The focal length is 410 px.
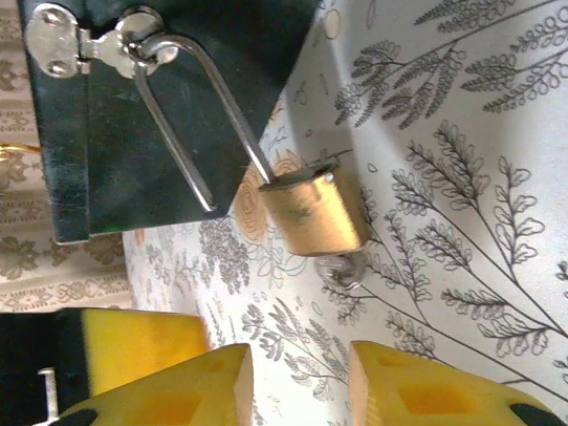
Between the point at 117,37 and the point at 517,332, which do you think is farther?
the point at 117,37

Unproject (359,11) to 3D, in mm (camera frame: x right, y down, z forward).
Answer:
(22, -59, 117)

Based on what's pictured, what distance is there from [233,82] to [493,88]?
3.64 inches

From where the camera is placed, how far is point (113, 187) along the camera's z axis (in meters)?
0.174

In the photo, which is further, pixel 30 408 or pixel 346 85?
pixel 30 408

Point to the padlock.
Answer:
(313, 212)

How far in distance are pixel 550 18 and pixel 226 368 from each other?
89mm

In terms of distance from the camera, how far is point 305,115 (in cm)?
15.0

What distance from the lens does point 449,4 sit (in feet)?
0.301

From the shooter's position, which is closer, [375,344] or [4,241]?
[375,344]

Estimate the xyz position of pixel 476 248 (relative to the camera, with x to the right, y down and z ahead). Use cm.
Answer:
(4.5, 0.8, 9.4)

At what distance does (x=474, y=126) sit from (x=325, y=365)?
10.8 centimetres

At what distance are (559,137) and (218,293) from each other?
22.0 cm

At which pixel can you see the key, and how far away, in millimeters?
[340,268], 142 millimeters

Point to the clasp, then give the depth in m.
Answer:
(72,39), 0.110 m

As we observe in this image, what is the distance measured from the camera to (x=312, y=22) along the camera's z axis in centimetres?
13.8

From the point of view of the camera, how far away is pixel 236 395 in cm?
7.3

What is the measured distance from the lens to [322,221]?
12.4cm

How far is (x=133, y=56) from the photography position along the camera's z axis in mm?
117

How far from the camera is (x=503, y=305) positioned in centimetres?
8.9
